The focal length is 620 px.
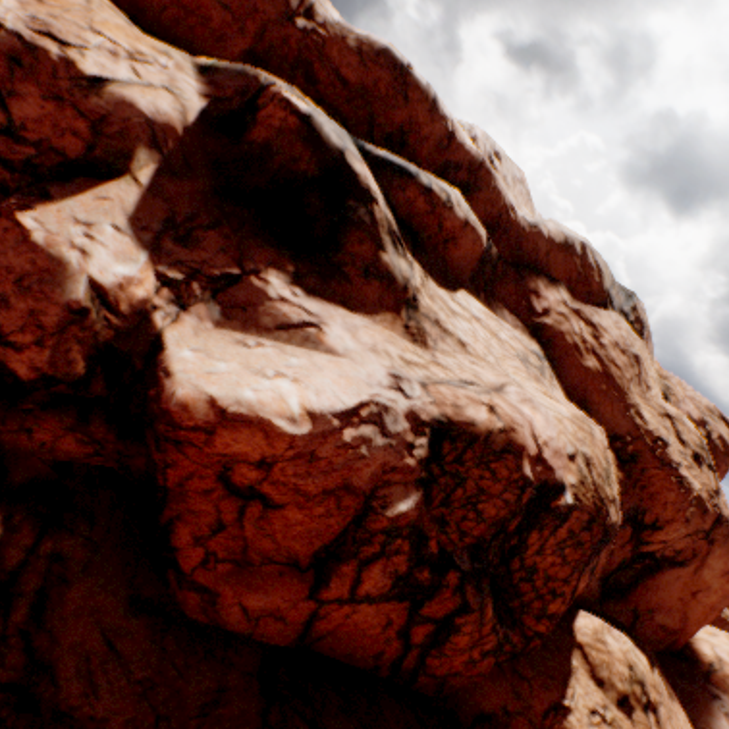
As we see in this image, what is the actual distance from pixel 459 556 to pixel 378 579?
2.40 metres

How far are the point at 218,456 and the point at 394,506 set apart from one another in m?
4.66

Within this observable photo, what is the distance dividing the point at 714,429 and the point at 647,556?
15739 mm

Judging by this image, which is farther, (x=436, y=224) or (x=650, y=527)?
(x=650, y=527)

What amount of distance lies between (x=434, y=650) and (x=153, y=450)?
9845 mm

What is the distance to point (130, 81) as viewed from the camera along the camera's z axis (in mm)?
20056

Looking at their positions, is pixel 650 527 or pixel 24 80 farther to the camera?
pixel 650 527

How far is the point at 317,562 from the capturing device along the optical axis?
51.9ft

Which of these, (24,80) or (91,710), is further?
(24,80)

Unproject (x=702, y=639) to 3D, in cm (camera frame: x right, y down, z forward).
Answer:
(2290, 1853, 3741)

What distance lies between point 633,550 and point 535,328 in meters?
12.5

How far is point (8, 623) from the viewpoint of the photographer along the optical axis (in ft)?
41.5

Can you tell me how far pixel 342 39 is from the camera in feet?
91.5

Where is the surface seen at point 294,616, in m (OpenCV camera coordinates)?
(-1.79, 6.62, 15.64)

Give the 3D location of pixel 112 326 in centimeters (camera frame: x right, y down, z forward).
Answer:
(-619, -80, 1651)

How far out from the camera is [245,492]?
595 inches

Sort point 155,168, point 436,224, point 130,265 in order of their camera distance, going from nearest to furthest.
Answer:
point 130,265 → point 155,168 → point 436,224

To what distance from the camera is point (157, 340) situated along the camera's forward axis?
16863 millimetres

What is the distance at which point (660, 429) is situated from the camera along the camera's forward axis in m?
30.5

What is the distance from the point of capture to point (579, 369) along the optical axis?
29551mm

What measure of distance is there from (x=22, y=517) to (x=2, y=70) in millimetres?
12043

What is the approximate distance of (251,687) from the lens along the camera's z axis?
14286mm

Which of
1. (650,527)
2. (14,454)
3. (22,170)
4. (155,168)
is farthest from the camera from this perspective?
(650,527)
